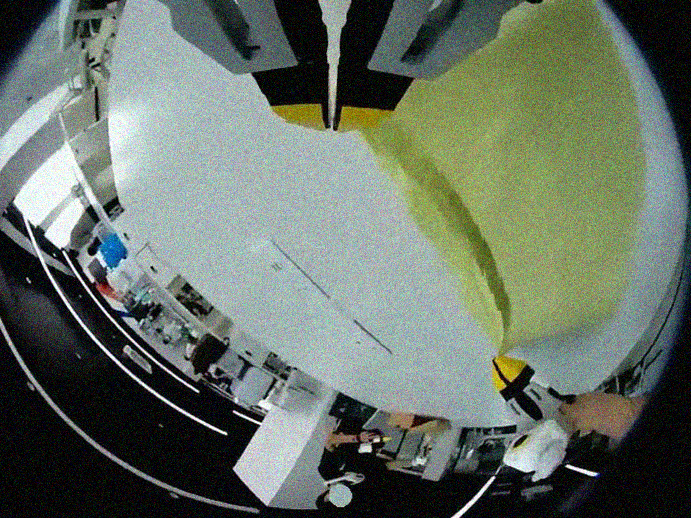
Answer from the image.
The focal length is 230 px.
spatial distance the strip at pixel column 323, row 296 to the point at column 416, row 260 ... 0.153 m
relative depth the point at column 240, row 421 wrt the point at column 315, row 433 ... 2.260 m
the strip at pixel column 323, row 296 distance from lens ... 0.308 m
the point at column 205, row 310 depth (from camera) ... 3.813 m
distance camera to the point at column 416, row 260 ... 0.200 m
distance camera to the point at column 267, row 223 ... 0.253 m
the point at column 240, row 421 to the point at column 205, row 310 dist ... 3.308 m
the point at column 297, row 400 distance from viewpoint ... 2.007 m
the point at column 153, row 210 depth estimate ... 0.405 m
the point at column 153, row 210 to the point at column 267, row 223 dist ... 0.378 m
